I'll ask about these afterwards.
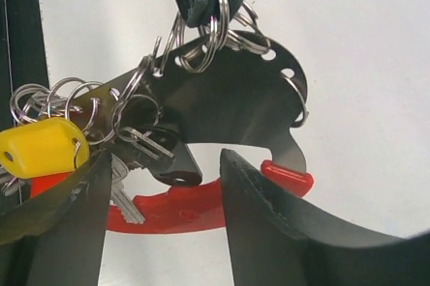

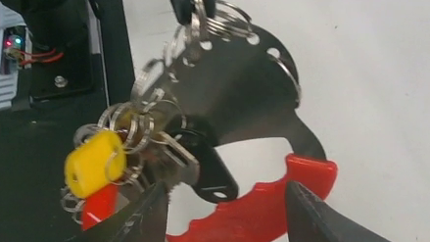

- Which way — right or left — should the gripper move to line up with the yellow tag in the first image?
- Left.
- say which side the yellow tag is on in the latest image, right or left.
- Left.
